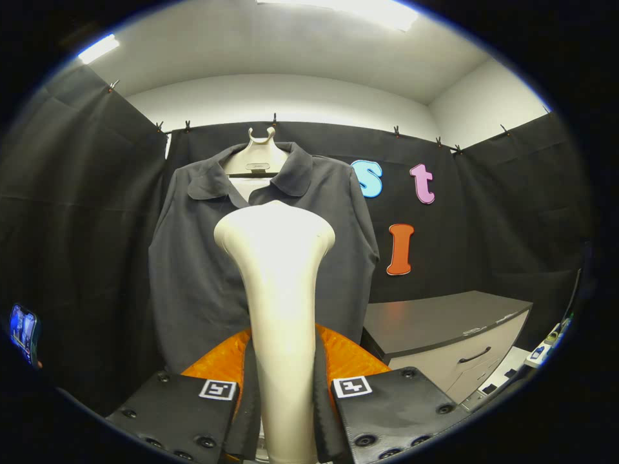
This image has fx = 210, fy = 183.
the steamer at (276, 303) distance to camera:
4 in
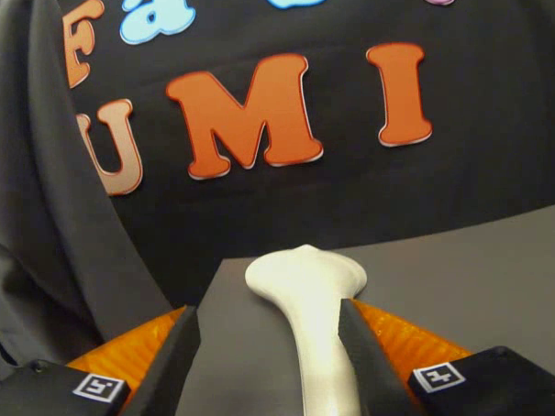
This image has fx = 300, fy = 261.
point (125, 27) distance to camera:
27 in
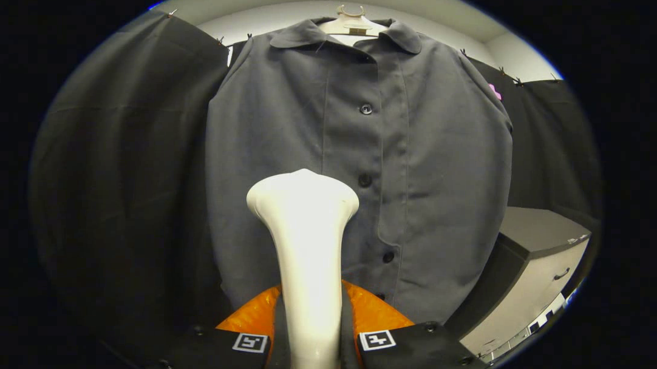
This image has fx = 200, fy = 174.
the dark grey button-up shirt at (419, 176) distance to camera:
9 in
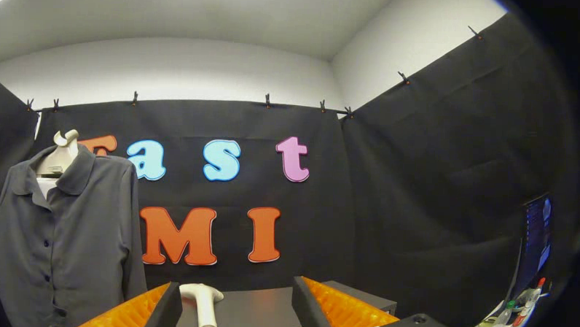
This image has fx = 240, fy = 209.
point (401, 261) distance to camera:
44 in
